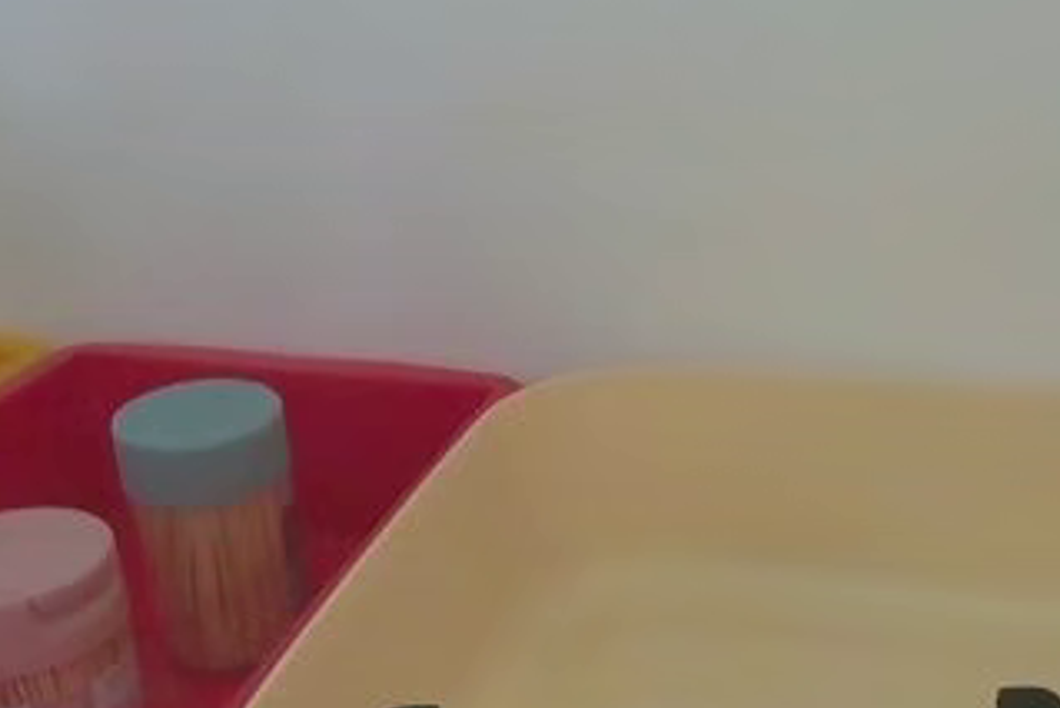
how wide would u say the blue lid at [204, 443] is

4.7 centimetres

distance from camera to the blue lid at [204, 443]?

Maybe 37.7 centimetres.

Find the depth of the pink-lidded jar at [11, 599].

Maybe 30.2 centimetres.

